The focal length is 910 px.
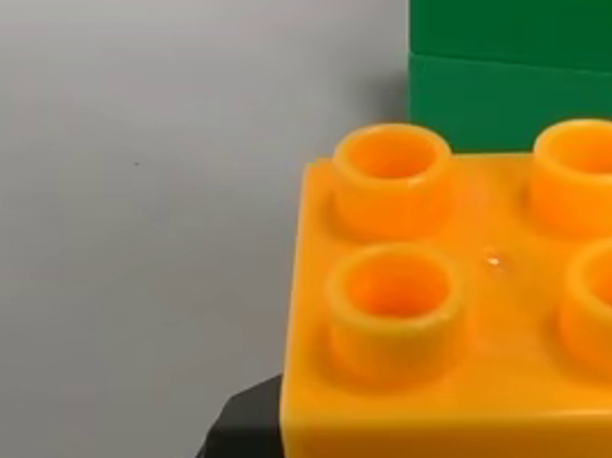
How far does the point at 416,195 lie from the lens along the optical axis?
0.07m

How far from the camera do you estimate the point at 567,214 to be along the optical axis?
73 millimetres

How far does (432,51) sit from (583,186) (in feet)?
0.24

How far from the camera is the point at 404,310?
68 millimetres

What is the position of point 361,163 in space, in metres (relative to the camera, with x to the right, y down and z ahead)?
(0.005, -0.006, 0.082)

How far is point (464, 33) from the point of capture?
5.46 inches

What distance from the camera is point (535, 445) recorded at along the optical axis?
59 millimetres

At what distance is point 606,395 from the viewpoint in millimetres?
59

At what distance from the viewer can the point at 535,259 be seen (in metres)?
0.07

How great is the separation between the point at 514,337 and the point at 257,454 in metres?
0.02

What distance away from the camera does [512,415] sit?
0.192ft

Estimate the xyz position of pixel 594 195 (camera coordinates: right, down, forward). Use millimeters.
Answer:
(23, -3, 72)

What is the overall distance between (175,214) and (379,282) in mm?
85

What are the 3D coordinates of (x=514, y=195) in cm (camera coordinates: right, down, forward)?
(1.8, -0.3, 7.9)

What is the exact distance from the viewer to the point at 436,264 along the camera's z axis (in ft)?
0.22
